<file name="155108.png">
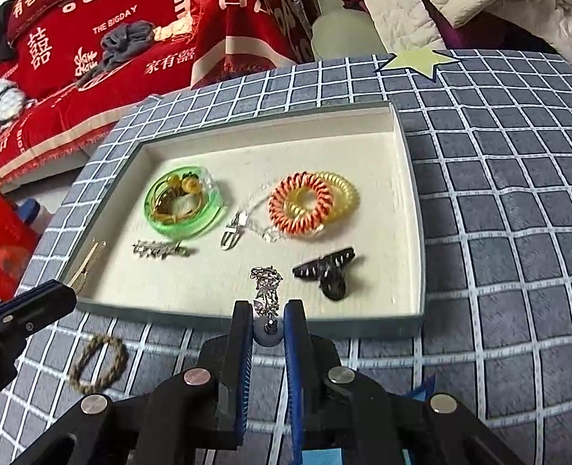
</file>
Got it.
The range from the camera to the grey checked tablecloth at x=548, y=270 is 183 millimeters.
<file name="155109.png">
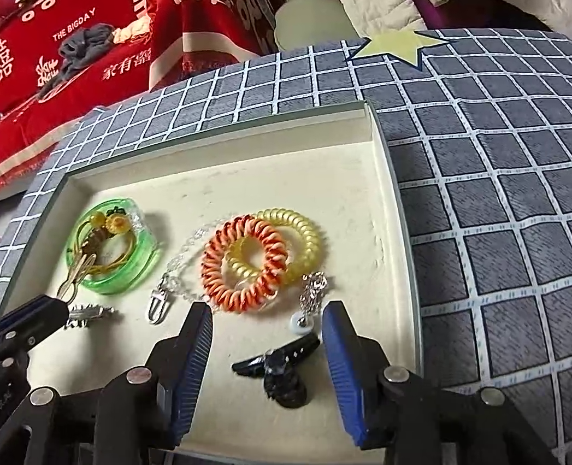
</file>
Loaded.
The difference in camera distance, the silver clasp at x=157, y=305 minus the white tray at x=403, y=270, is 46 millimeters.
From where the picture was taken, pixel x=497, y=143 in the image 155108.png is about 267 millimeters away.
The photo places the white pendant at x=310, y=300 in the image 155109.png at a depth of 175 millimeters.
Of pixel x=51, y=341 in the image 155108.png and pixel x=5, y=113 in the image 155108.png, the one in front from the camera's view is pixel x=51, y=341 in the image 155108.png.
